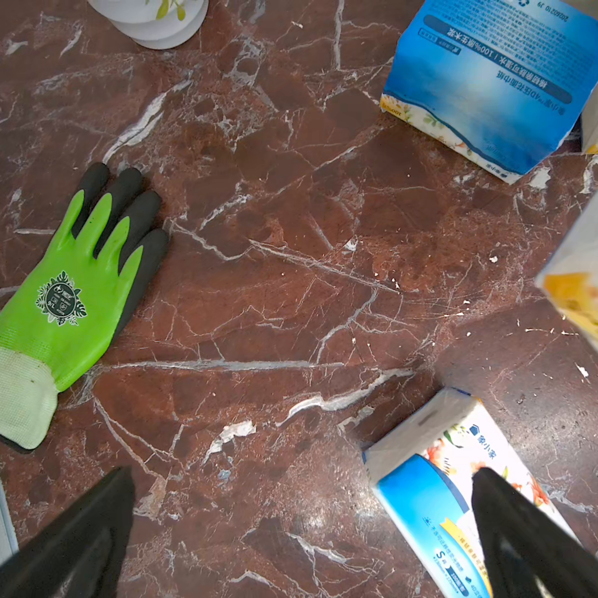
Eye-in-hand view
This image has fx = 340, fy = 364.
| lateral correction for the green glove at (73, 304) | left |
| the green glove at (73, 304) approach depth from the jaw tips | 20 cm |
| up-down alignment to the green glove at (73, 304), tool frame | down: 5 cm |
